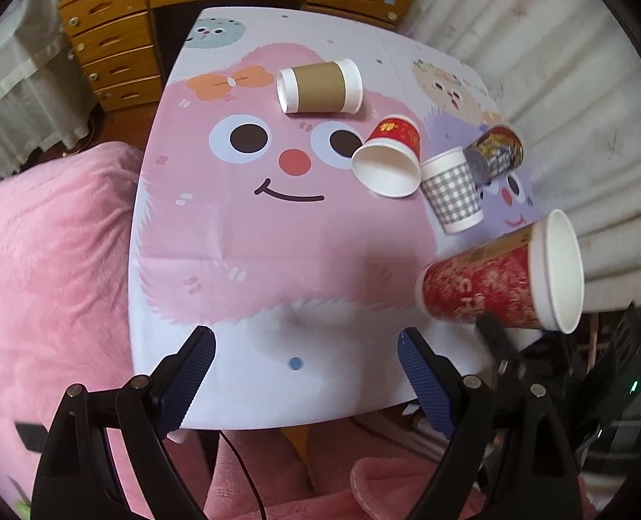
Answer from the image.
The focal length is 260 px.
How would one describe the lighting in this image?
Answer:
Bright and fairly even
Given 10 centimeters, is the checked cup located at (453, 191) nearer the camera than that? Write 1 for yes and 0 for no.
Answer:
0
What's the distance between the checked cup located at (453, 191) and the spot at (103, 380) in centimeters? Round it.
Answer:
60
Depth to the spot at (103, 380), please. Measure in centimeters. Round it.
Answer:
28
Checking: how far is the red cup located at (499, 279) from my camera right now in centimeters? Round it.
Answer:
18
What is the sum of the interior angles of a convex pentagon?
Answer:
540 degrees
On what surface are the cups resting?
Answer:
A table with a cartoon-print covering
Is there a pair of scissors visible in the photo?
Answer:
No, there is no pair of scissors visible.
